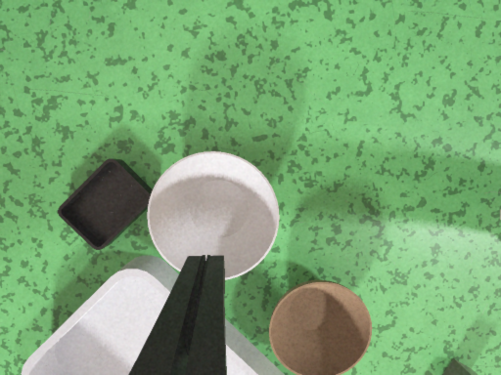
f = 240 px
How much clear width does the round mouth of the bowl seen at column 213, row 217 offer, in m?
0.102 m
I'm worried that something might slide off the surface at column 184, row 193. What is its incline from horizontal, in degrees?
43 deg
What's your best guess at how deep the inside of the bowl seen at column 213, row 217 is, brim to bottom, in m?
0.038 m
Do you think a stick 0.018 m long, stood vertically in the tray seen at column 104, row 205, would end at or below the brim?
No
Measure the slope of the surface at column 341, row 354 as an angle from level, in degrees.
60 deg
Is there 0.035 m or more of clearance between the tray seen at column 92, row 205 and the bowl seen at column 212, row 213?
No
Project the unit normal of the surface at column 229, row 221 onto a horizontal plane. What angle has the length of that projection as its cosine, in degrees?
90 deg
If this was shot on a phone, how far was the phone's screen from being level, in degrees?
5 deg
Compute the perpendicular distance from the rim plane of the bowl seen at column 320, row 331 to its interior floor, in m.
0.032 m
